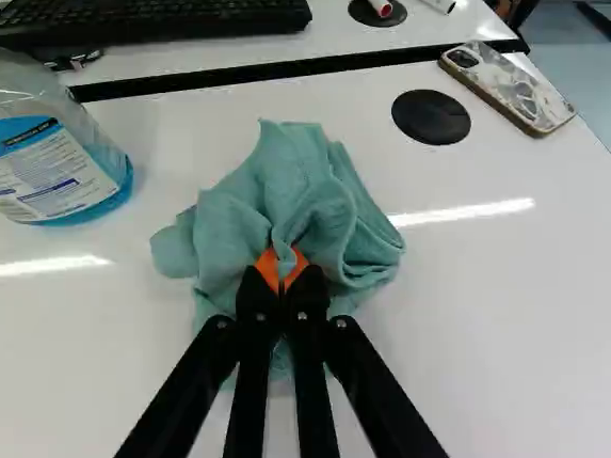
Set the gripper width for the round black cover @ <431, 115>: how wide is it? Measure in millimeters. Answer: Around 91 mm across.
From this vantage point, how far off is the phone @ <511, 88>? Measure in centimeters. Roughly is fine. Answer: Its depth is about 31 cm.
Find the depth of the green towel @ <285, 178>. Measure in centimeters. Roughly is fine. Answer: It's about 16 cm away.
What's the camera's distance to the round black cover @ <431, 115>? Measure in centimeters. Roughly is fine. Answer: About 30 cm.
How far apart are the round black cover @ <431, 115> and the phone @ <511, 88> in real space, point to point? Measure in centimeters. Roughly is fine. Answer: About 11 cm, straight-line.
